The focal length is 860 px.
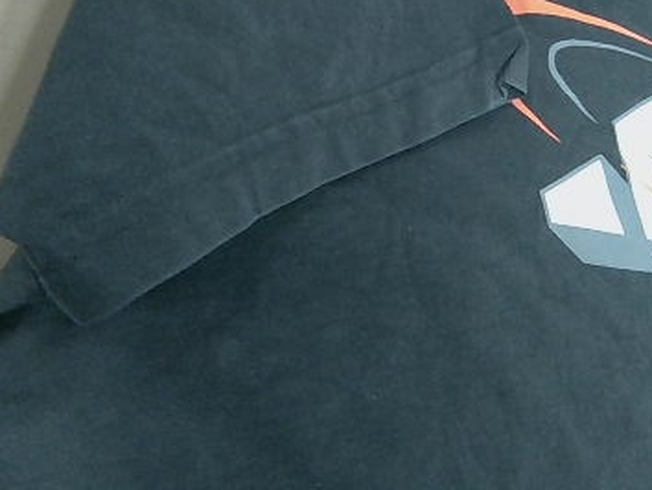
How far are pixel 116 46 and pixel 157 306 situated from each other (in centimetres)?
7.2

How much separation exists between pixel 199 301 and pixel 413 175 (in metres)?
0.085

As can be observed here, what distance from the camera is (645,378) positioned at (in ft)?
1.082

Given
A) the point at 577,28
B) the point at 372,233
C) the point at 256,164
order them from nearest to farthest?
the point at 256,164 → the point at 372,233 → the point at 577,28

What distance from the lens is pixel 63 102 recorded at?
0.760ft

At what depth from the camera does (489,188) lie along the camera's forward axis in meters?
0.304

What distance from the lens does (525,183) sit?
313 mm

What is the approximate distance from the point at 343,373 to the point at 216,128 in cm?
8.4

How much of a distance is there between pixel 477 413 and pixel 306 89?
0.404ft

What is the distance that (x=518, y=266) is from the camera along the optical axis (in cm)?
30.7

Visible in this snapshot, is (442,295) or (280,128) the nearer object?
(280,128)

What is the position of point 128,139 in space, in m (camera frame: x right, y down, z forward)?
(-0.053, -0.029, 0.237)

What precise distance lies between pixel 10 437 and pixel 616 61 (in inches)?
10.22

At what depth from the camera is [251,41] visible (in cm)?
26.1

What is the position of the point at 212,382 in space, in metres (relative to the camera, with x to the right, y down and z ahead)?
(-0.032, 0.039, 0.251)

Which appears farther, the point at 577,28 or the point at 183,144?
the point at 577,28

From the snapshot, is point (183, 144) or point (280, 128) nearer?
point (183, 144)

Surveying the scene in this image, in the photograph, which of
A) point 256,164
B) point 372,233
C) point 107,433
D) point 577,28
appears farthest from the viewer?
point 577,28

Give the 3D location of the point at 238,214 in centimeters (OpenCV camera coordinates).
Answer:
(-2.5, -0.9, 25.4)

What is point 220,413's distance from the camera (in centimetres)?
25.1

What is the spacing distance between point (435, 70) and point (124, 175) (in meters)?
0.118

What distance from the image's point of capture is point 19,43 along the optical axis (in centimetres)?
24.1

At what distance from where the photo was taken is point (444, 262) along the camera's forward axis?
29.2 cm
